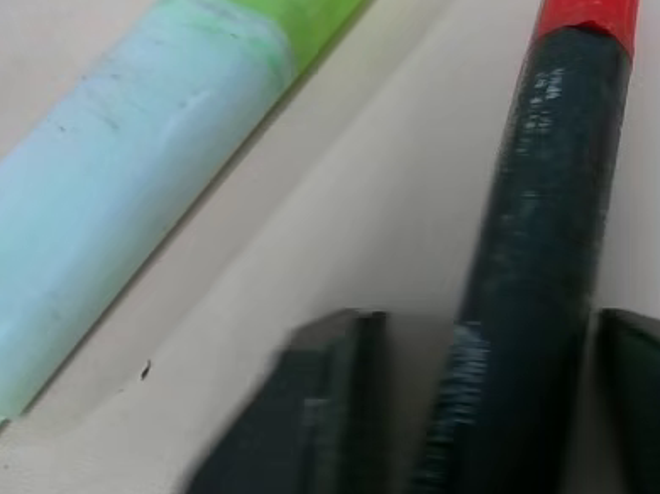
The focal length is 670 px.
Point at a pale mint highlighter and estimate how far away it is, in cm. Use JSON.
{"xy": [4, 290], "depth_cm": 8.3}
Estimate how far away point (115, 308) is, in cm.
9.7
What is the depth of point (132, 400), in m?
0.09
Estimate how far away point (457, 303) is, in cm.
10.1
